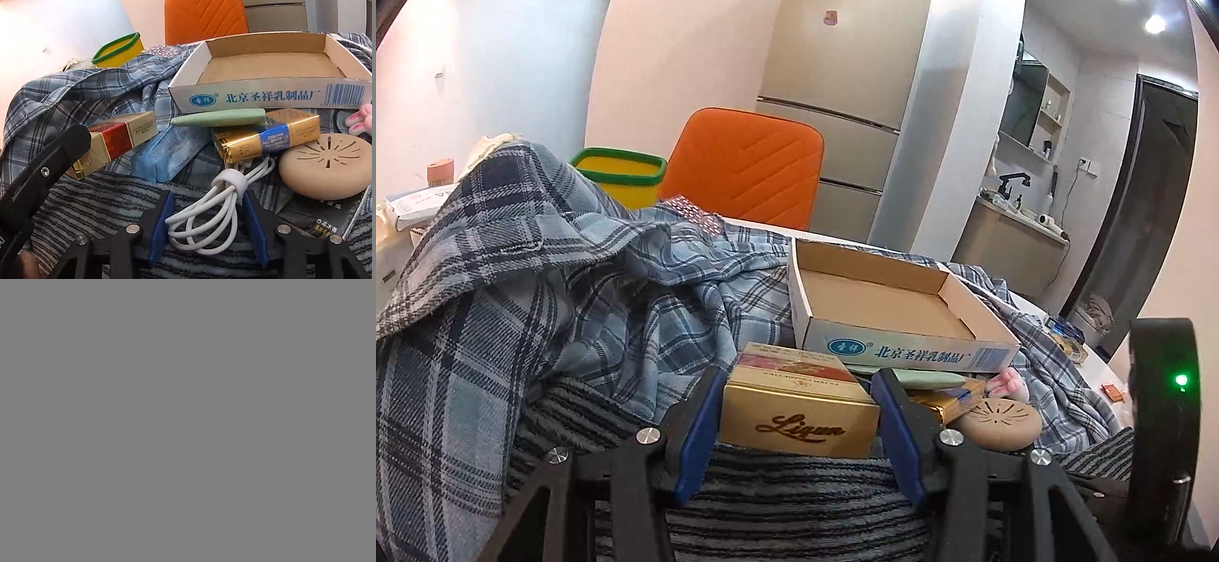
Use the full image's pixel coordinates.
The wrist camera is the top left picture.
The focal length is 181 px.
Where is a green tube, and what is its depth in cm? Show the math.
Position in the image: (219, 120)
Edges: (170, 122), (265, 115)
Size in pixels = √((265 − 170)² + (122 − 115)²) = 95 px
True size ≈ 6.9 cm
Depth = focal length × true size ÷ size in pixels = 181 × 6.9 ÷ 95 = 13.1 cm
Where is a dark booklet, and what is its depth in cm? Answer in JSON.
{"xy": [325, 219], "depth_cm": 8.4}
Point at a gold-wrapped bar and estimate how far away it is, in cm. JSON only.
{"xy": [267, 138], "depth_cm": 12.2}
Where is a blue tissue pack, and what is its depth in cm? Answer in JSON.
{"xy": [167, 152], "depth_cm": 14.9}
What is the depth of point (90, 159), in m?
0.104
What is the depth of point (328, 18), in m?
0.821
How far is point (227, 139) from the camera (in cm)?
12.3
